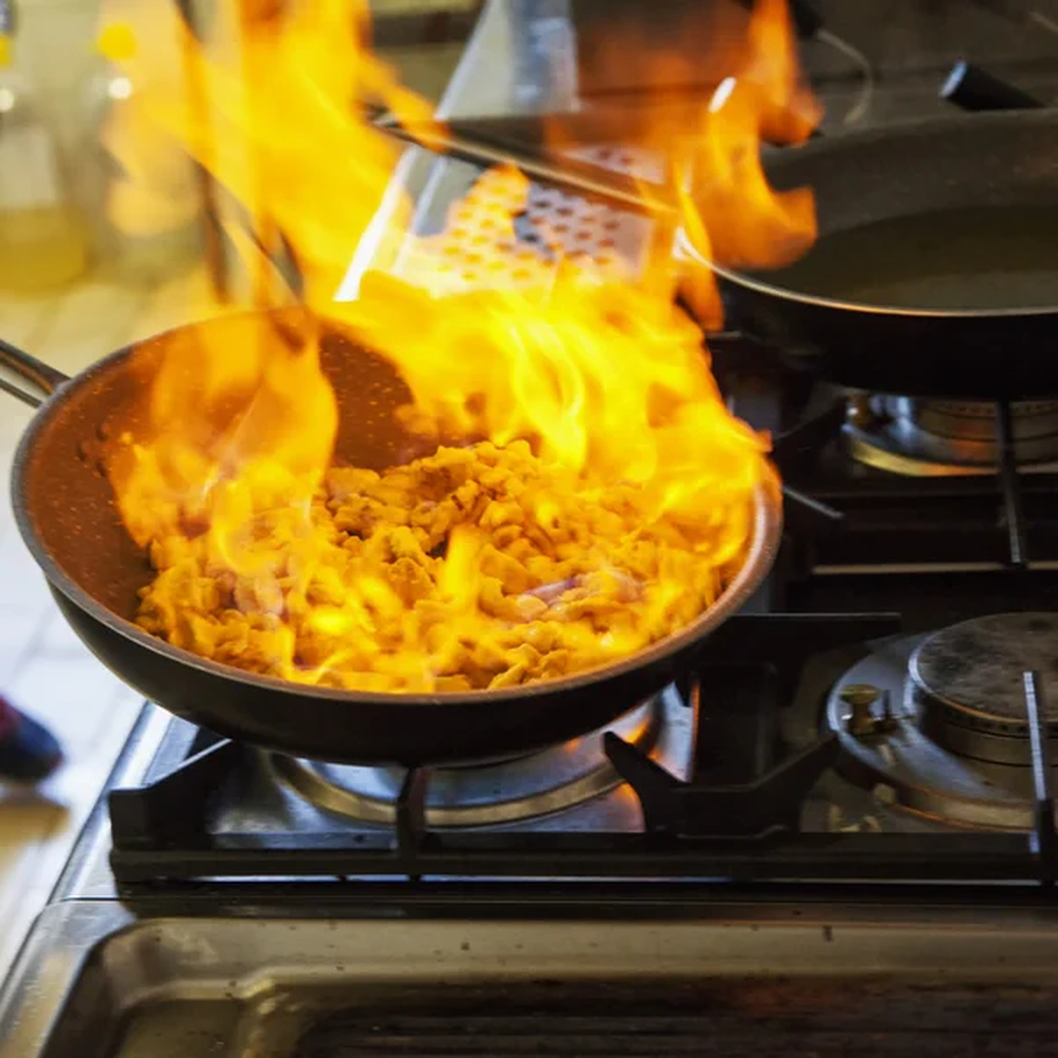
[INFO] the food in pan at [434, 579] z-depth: 92 cm
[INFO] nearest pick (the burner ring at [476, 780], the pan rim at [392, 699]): The pan rim
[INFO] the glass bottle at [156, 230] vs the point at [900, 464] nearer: The point at [900, 464]
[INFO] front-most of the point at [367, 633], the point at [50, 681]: The point at [367, 633]
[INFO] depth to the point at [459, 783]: 91 cm
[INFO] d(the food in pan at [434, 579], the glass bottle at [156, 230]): 178 cm
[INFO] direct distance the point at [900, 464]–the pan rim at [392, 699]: 39 cm
